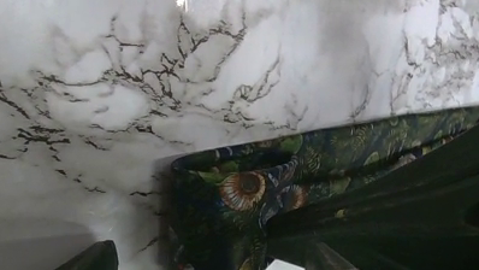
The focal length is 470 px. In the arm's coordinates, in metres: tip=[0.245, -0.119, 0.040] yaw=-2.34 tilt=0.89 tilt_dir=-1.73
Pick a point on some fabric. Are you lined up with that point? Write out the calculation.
Fabric: at (228, 191)
Spot straight below the gripper: (197, 248)
Gap right in the picture ≈ 0.009 m
Gap up in the picture ≈ 0.018 m
Picture right, in the arm's axes = (cos(yaw), sin(yaw)) = (cos(-2.34), sin(-2.34)) = (-0.696, -0.718)
Picture up, in the arm's axes = (-sin(yaw), cos(yaw)) = (0.718, -0.696)
Move = gap right × picture right + gap up × picture up = 0.009 × (-0.696, -0.718) + 0.018 × (0.718, -0.696) = (0.007, -0.019) m
New position = tip + move = (0.245, -0.119) + (0.007, -0.019) = (0.252, -0.138) m
Distance to move = √(0.007² + (-0.019)²) = 0.02025 m
Lined up (within 0.02 m)? 0.02025 ≥ 0.02, so no
